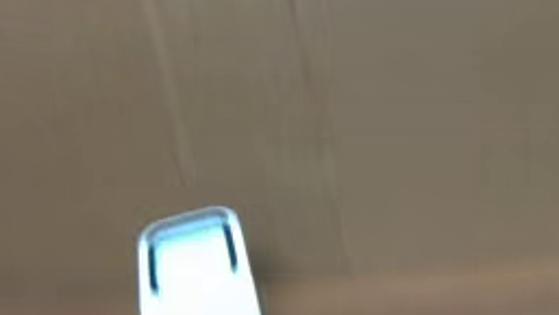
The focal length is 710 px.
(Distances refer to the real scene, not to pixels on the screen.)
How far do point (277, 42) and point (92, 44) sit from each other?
0.186m

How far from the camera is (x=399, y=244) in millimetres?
653

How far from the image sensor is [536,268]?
59.7 cm

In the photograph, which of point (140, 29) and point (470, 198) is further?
point (140, 29)

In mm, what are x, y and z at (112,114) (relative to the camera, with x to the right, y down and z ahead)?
(-161, -44, 703)

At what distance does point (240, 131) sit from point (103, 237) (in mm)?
200

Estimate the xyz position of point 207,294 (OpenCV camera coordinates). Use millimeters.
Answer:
(-54, 105, 563)

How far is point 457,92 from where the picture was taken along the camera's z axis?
1.941 feet

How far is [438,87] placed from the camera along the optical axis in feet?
1.954

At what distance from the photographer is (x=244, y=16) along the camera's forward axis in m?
0.628

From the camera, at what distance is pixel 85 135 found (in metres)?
0.720

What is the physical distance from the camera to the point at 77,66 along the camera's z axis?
69.8 cm

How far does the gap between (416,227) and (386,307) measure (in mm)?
84

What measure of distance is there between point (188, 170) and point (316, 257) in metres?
0.150

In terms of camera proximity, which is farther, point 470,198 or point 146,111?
point 146,111

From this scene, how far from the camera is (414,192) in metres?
0.632

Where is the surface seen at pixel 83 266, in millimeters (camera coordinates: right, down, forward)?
(-204, 113, 772)

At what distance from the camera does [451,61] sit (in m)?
0.585

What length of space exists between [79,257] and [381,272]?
0.323 m

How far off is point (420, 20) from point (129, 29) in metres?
0.273
